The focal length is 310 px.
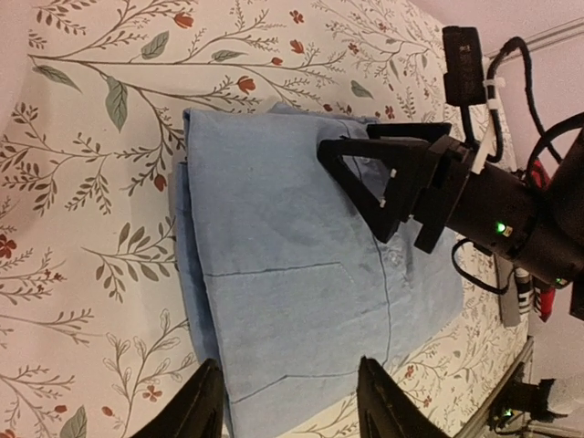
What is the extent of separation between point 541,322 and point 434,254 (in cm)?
66.1

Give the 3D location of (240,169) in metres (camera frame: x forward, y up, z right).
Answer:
(0.173, 0.026, -0.028)

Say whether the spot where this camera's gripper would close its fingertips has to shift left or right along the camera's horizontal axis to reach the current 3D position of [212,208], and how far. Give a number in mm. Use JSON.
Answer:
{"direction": "left", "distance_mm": 41}

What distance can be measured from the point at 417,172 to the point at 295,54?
166 millimetres

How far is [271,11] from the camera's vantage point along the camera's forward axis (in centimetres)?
24.7

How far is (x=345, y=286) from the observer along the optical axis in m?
0.201

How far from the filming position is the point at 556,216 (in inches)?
5.45

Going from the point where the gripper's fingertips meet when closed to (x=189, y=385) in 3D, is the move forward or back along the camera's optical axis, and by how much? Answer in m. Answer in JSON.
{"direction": "back", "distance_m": 0.020}

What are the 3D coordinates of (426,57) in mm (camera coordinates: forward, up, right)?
(394, 235, 205)

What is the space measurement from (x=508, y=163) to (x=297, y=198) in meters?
0.595

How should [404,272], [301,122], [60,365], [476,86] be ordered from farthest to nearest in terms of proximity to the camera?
[404,272], [301,122], [476,86], [60,365]

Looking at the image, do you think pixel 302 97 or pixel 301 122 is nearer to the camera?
pixel 301 122

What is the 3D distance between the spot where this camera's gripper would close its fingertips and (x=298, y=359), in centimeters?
9.4

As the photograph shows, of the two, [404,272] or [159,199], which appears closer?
[159,199]

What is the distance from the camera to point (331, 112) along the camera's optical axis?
269mm

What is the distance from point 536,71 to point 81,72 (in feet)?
2.863

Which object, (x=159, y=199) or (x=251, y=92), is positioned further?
(x=251, y=92)

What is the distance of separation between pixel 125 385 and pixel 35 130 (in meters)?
0.166

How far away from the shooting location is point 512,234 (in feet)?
0.544

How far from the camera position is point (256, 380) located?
6.46 inches

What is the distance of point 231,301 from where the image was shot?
0.160 meters

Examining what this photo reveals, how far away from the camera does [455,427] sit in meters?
0.356

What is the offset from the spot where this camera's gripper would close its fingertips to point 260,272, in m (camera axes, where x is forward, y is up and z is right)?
(0.079, 0.020, -0.016)

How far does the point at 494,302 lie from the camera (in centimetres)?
43.7

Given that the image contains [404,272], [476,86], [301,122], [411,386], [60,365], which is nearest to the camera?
[60,365]

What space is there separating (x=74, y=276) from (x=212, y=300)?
8.5 centimetres

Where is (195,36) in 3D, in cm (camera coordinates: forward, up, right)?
(20.5, 13.7, -7.2)
